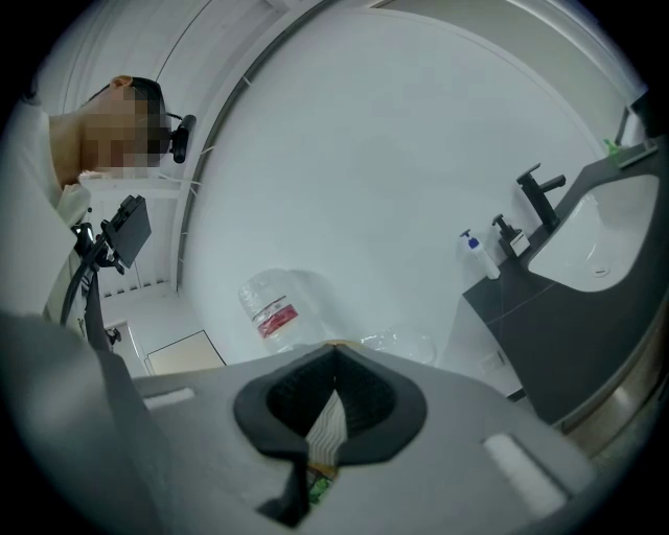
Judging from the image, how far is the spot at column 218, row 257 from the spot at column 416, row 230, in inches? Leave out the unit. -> 53.8
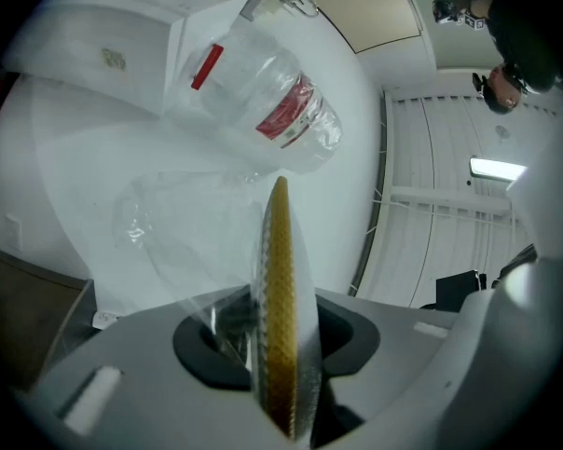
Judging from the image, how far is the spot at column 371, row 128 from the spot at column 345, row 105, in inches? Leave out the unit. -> 27.1
